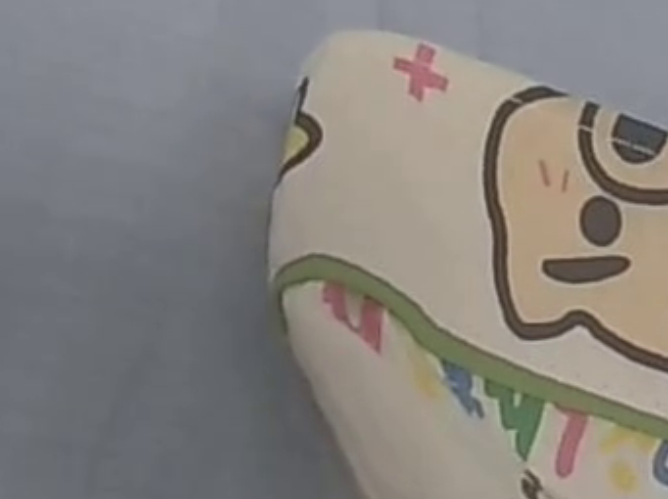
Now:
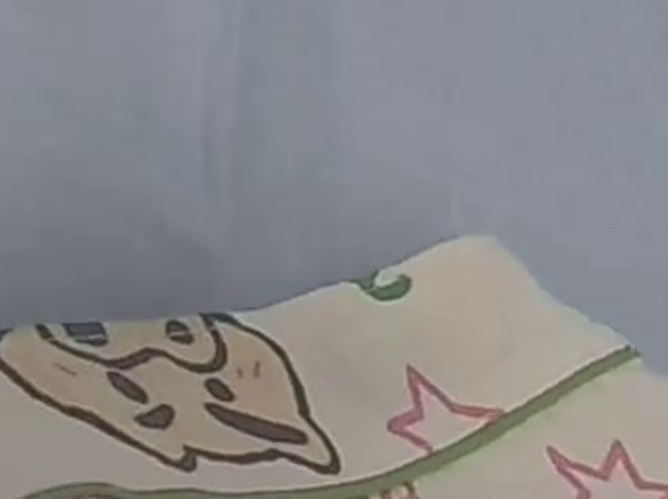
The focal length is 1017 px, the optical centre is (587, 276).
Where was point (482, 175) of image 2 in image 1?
out of view
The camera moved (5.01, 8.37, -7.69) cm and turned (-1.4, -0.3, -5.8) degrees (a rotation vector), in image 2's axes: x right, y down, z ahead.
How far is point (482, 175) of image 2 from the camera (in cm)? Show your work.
Match in image 1: out of view, so can't triangulate
Depth ≈ 23.4 cm
